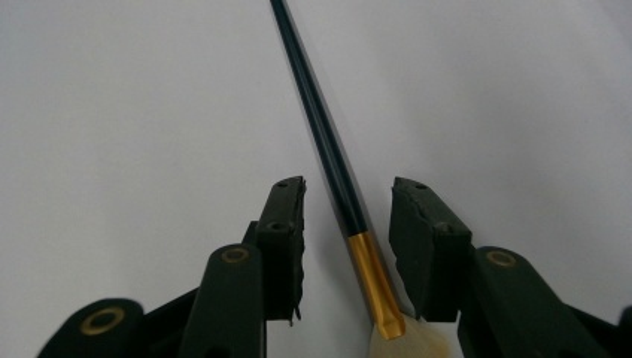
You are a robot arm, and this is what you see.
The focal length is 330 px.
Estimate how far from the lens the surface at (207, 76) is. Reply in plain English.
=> It's roughly 0.140 m from the lens.
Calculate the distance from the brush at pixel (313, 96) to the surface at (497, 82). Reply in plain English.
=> approx 0.070 m
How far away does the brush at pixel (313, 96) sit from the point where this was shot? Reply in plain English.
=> Roughly 0.129 m.
